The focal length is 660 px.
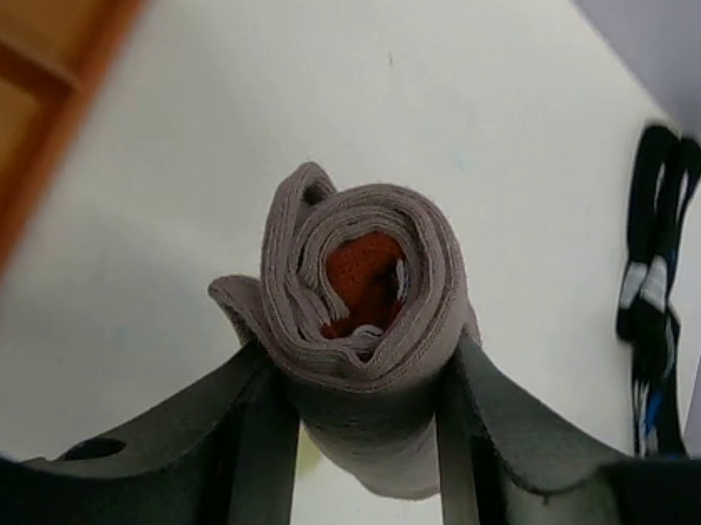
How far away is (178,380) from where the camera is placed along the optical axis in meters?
0.328

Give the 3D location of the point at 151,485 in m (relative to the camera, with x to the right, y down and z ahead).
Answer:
(-0.017, 0.020, 0.059)

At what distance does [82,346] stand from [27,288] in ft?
0.116

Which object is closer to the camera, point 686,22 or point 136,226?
point 136,226

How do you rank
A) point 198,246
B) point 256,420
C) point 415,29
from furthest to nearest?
point 415,29 → point 198,246 → point 256,420

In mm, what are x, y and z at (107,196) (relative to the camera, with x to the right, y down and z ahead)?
(-107, -29, 296)

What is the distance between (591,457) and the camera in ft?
0.233

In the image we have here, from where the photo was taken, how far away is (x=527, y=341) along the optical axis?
20.65 inches

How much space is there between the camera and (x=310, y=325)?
0.115 metres

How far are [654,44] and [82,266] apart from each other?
0.487m

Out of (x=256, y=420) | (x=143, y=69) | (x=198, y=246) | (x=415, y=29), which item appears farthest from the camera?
(x=415, y=29)

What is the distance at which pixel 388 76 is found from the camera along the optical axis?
1.296 feet

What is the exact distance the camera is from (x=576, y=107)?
1.759 ft

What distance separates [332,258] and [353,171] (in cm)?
27.0

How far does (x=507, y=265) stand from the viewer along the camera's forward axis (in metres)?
0.494

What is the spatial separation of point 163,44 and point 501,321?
0.315 meters

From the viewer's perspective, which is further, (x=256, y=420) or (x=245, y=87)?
(x=245, y=87)

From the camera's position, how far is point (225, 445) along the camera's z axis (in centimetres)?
8.3

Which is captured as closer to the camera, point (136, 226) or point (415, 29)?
point (136, 226)

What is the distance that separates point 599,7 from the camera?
0.515m

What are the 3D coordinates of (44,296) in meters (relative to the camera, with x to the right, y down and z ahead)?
(-0.128, 0.014, 0.284)

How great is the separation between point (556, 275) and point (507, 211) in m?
0.091

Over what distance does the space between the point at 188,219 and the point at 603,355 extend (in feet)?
1.460
